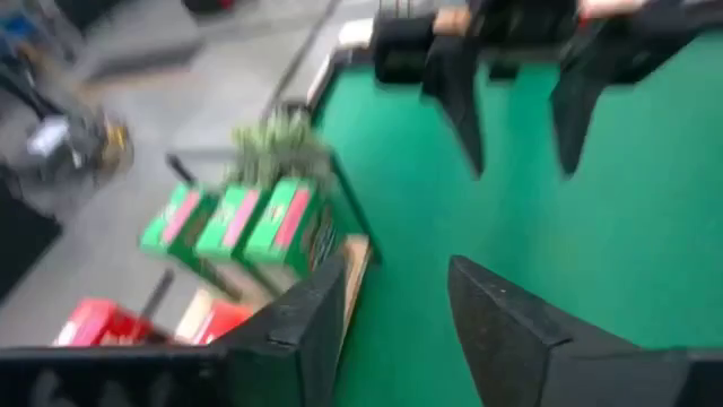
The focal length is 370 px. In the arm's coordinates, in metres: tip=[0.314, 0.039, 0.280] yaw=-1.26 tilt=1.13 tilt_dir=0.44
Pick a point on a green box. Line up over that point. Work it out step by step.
Green box: pixel (292, 241)
Going straight down, the gripper lands: below the image
Gap right in the image ≈ -0.098 m
Gap up in the image ≈ 0.113 m
Image right, in the arm's axes = (cos(yaw), sin(yaw)) = (cos(-1.26), sin(-1.26)) = (0.306, -0.952)
Image up, in the arm's axes = (-sin(yaw), cos(yaw)) = (0.952, 0.306)
Move = gap right · image right + gap up · image up = -0.098 · (0.306, -0.952) + 0.113 · (0.952, 0.306) = (0.078, 0.128) m
New position = tip + move = (0.314, 0.039) + (0.078, 0.128) = (0.392, 0.167) m
Distance to move = √(0.078² + 0.128²) = 0.150 m
Lined up to begin with (within 0.02 m)? 0.150 ≥ 0.02, so no
